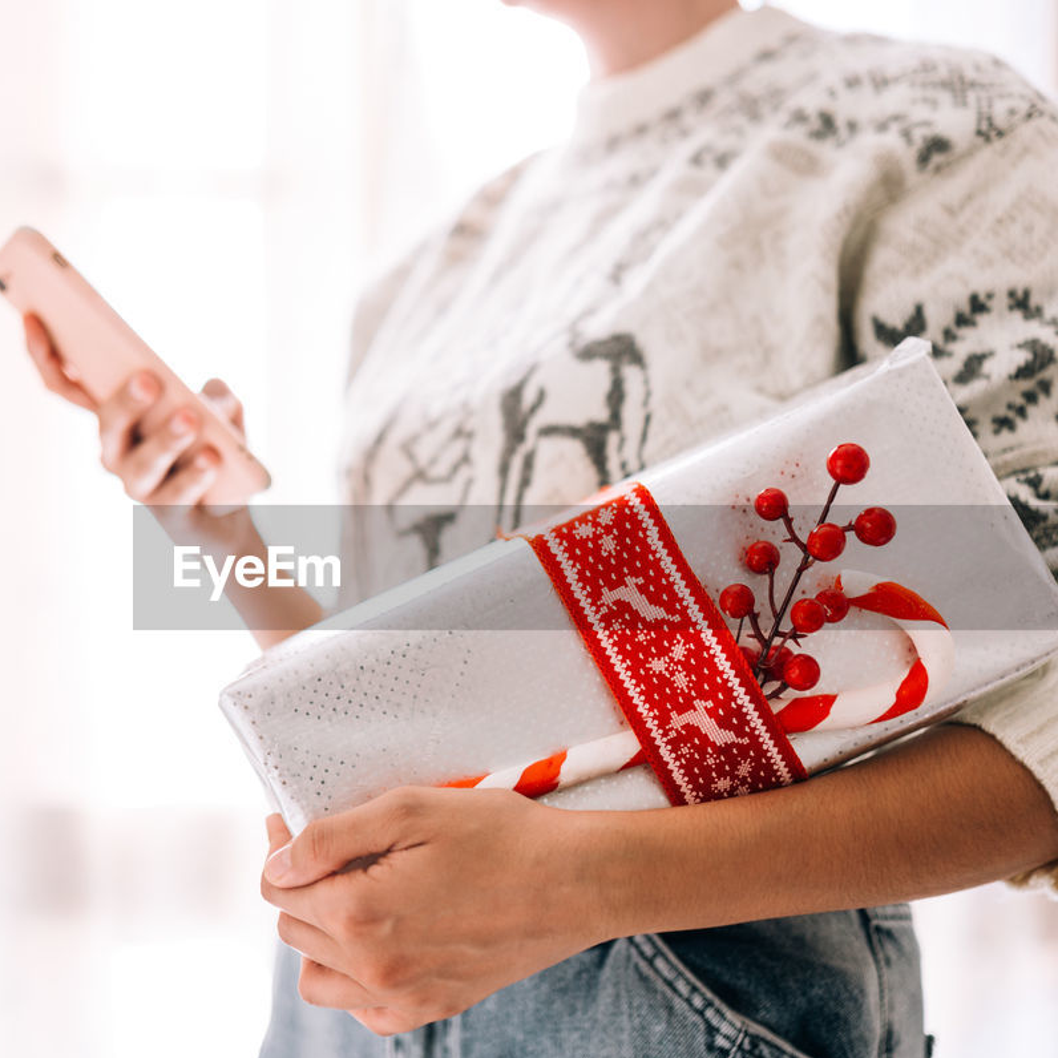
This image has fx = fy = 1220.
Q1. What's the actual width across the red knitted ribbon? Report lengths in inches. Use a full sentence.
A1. The estimated width of the red knitted ribbon is 1.6 inches.

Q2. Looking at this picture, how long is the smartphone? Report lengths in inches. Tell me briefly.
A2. Tip to tip, the smartphone measures about 6.3 inches.

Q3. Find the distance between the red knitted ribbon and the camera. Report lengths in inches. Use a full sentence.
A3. The distance from the camera to the red knitted ribbon is 14.9 inches.

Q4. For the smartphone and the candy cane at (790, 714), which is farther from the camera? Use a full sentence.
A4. Between the smartphone and the candy cane at (790, 714), the one lying at greater depth is the smartphone.

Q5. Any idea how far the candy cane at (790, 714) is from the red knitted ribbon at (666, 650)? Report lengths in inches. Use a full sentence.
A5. A straight line from the candy cane at (790, 714) to the red knitted ribbon at (666, 650) would be 1.7 inches long.

